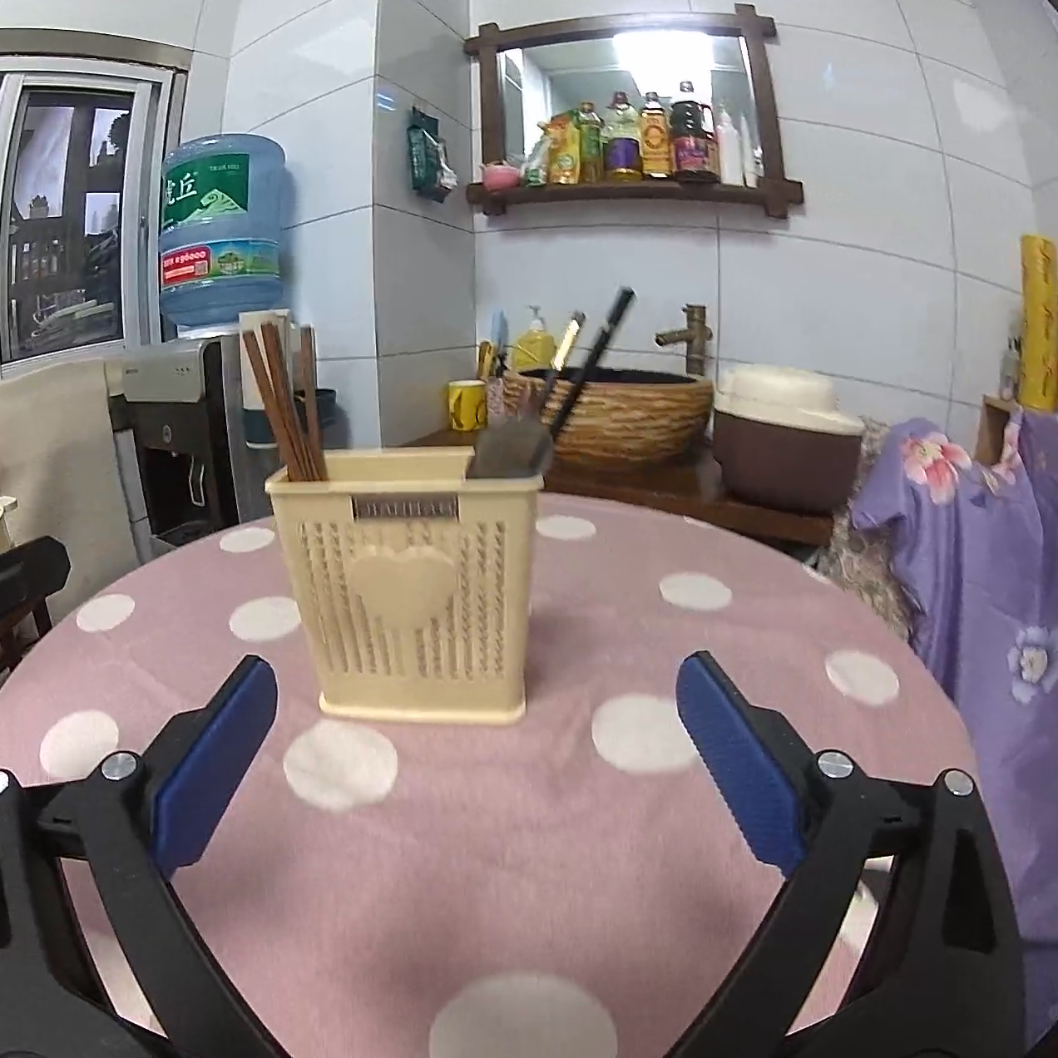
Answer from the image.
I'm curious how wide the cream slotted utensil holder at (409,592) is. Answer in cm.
13.0 cm
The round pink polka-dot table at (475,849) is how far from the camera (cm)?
21.0 cm
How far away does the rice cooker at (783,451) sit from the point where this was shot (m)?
0.574 m
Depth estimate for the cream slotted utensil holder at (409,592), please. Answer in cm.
26.4 cm
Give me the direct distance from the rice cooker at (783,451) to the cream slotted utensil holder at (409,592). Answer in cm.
54.5 cm
